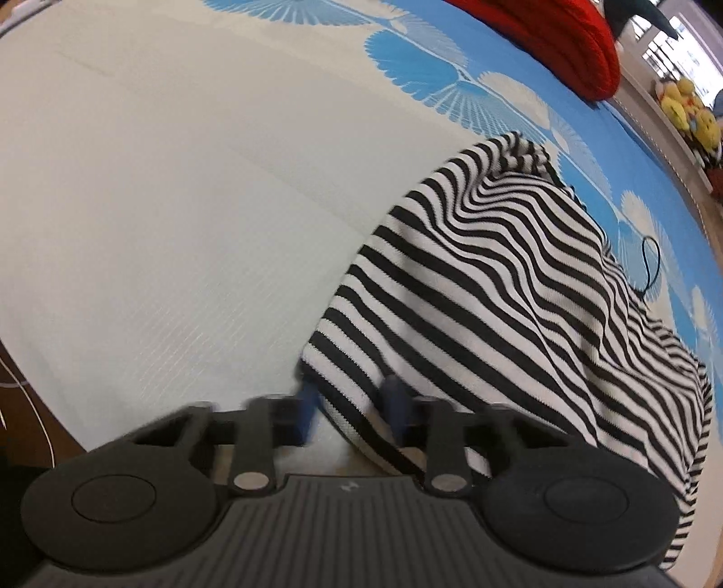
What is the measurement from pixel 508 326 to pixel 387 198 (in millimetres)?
122

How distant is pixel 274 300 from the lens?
178 mm

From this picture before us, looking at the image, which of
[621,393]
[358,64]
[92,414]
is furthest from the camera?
[358,64]

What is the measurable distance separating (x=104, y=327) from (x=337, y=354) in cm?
12.6

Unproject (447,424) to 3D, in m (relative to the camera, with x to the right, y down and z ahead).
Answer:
(0.026, 0.034, 0.087)

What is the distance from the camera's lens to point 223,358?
15.8 cm

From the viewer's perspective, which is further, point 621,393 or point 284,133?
point 284,133

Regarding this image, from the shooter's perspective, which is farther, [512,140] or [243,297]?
[512,140]

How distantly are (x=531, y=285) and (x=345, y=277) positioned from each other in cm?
11.7

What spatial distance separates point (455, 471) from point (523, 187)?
0.217 meters

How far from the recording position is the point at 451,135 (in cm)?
28.8

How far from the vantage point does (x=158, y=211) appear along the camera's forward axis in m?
0.176

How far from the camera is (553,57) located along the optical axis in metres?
0.533

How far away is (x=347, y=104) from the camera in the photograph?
0.857 ft

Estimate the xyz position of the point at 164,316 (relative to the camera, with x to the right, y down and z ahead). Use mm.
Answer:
(-98, 7, 156)

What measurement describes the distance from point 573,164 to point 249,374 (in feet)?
1.575

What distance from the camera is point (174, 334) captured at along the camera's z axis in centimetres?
15.4

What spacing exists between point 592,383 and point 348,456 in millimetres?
164

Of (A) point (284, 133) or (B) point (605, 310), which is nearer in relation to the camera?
(B) point (605, 310)

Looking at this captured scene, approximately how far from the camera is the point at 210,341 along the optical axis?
0.159 meters

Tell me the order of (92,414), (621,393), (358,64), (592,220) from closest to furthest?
(92,414)
(621,393)
(592,220)
(358,64)

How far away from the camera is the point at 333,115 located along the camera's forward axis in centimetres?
24.9

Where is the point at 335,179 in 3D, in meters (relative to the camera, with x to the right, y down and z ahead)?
(-0.012, -0.086, 0.222)
